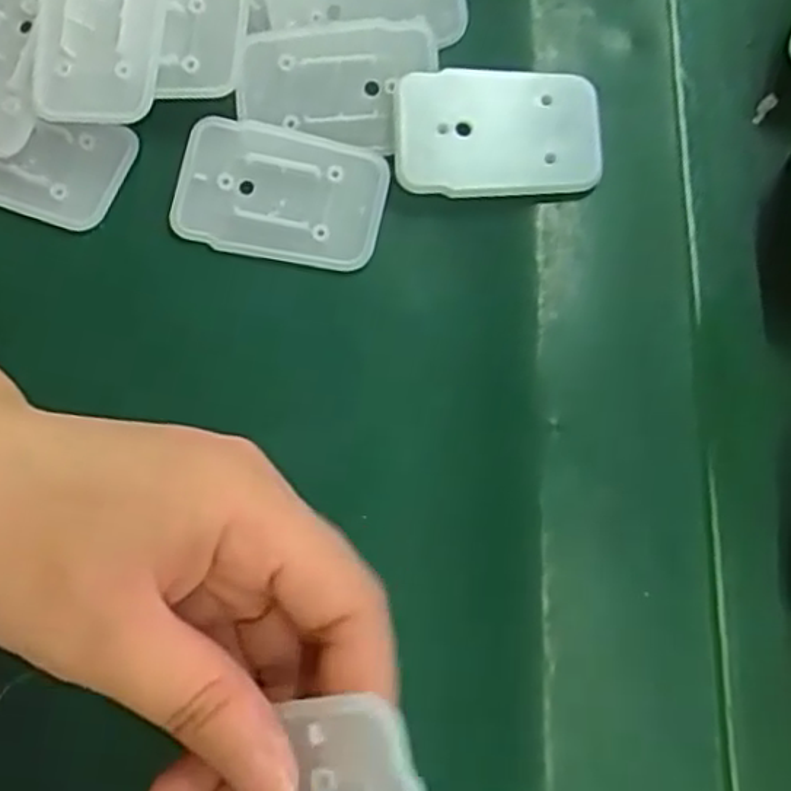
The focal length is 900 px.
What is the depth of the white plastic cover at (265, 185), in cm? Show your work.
Opposite edges: (178, 173), (382, 218)
True span: about 7.0 cm
Apparent span = sqrt((382 - 178)^2 + (218 - 173)^2) = 209 px
Distance = focal length * true span / apparent span = 900 * 7.0 / 209 = 30.1 cm
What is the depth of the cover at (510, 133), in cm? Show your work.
Opposite edges: (394, 133), (600, 133)
True span: about 6.8 cm
Apparent span = 600 - 394 = 206 px
Distance = focal length * true span / apparent span = 900 * 6.8 / 206 = 29.7 cm
